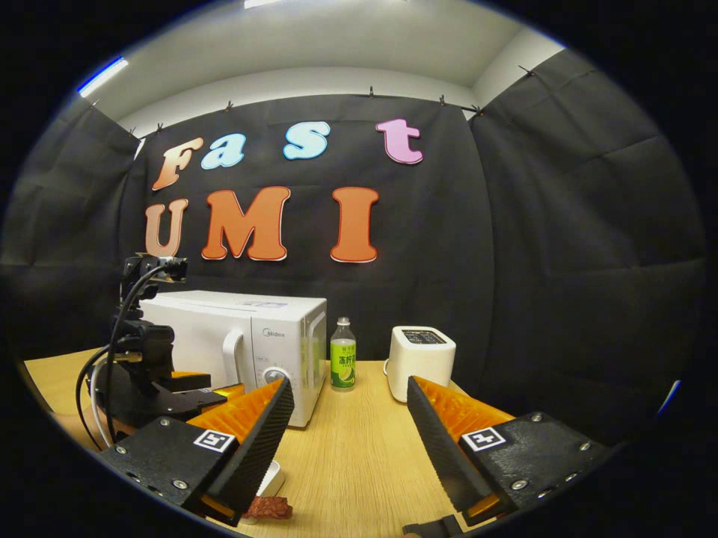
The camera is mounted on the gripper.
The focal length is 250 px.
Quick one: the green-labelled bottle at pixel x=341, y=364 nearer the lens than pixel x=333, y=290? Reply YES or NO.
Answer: YES
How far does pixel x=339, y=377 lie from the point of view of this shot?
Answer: 490 millimetres
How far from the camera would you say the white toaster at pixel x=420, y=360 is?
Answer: 410 millimetres
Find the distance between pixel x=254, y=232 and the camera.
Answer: 744 millimetres
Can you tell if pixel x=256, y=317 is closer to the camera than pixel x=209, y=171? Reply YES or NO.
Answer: YES
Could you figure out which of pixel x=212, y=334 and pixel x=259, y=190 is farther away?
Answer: pixel x=259, y=190
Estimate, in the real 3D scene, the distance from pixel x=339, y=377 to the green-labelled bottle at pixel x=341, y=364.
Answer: 41 millimetres
